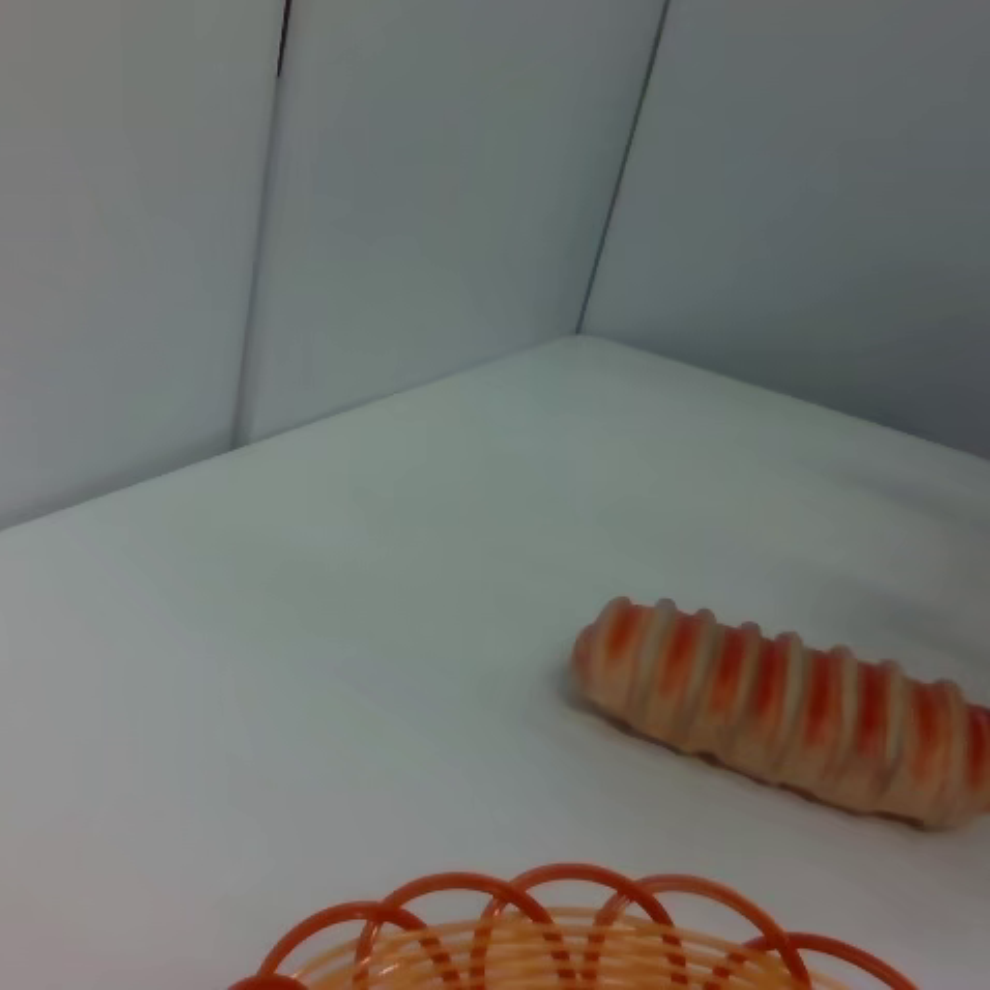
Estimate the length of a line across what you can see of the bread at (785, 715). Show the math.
Physical size: about 5.0 cm
Edges: (764, 782), (807, 646)
Apparent size = sqrt((807 - 764)^2 + (782 - 646)^2) = 143 px
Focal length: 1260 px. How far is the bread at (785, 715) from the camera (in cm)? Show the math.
Distance = focal length * physical size / apparent size = 1260 * 5.0 / 143 = 44.1 cm
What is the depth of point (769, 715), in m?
0.42
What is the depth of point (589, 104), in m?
0.81
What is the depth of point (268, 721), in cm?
41.8
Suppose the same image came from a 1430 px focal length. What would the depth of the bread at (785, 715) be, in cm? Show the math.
Distance = focal length * physical size / apparent size = 1430 * 5.0 / 143 = 50.0 cm
